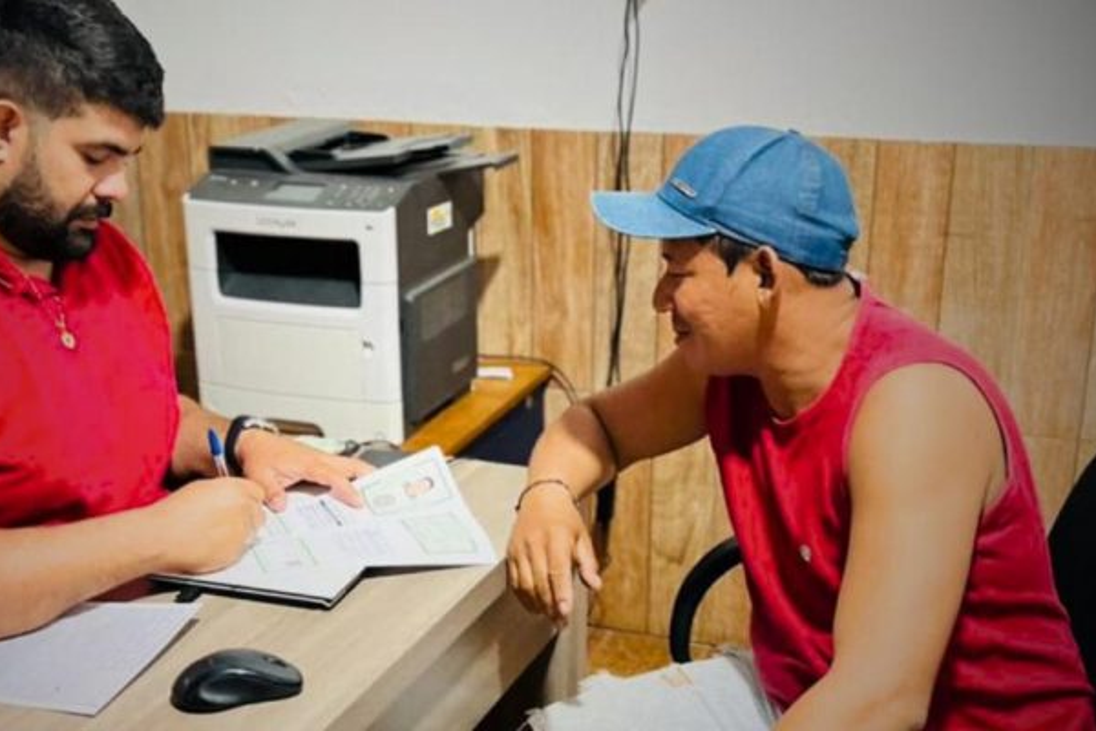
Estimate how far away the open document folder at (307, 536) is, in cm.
144.9
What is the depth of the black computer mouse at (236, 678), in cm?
113.2
